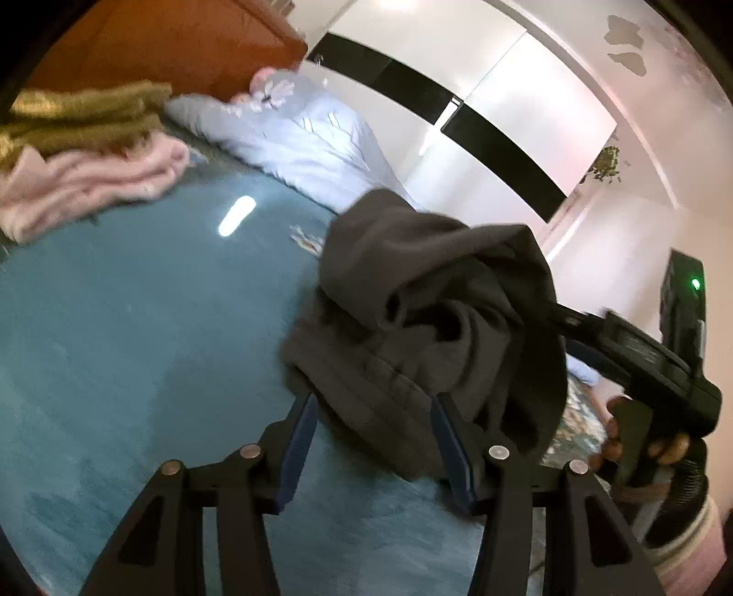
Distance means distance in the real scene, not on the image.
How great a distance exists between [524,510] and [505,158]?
83.77 inches

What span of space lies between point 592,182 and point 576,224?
2.287 feet

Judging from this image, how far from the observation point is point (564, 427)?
1.552ft

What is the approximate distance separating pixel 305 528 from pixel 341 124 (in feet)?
3.78

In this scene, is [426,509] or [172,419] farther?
[426,509]

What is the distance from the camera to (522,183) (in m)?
1.64

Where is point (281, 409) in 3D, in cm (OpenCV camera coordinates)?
(-6.5, 6.3, 19.0)

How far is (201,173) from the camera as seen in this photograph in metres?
0.41

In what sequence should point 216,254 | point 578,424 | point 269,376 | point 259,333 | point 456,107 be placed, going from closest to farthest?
1. point 269,376
2. point 259,333
3. point 216,254
4. point 578,424
5. point 456,107

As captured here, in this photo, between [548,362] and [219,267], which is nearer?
[548,362]

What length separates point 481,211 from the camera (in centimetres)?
179.8

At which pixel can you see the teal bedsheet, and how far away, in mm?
[137,344], 147 mm

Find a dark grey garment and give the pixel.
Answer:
(426, 312)

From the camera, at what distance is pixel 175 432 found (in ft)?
0.42

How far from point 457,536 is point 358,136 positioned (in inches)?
46.67

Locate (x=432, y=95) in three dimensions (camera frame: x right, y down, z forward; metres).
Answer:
(0.403, -1.497, 1.383)

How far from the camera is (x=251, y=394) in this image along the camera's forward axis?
0.18 metres

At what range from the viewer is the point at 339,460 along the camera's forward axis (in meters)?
0.18

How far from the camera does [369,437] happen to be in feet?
0.56
